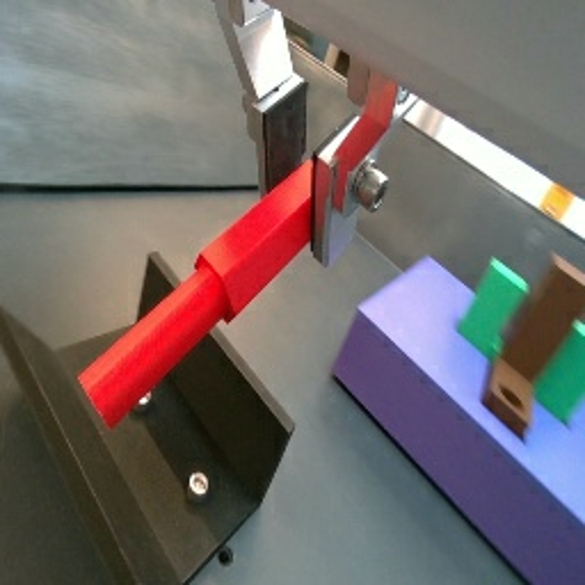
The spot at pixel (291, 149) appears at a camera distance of 14.4 cm.
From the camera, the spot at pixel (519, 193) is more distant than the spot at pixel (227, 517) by 31.6 cm.
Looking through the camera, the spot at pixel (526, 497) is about 22.6 cm away.
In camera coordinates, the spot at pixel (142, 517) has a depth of 15.7 cm.
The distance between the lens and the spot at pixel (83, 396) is 18.6 cm.
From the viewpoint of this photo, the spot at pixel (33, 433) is 17.0 cm away.
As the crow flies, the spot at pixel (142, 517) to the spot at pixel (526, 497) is 22.9 cm.
